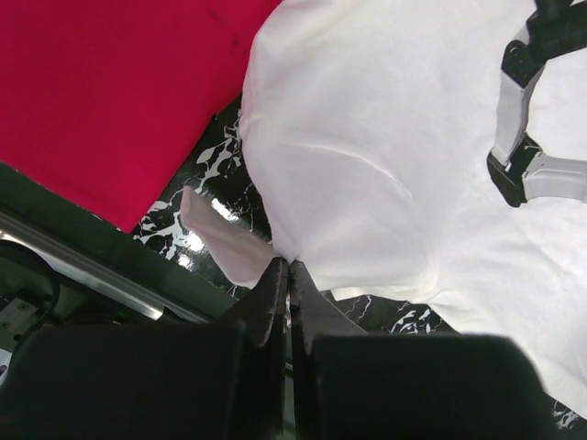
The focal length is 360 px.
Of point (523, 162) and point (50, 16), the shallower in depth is point (50, 16).
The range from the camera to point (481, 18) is 27.3 centimeters.
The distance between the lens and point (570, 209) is 36.6 centimeters.
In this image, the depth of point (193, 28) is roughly 21.4 centimeters.
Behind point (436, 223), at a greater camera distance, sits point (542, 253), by 6.2 centimeters.
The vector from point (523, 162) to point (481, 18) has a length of 13.5 centimeters.
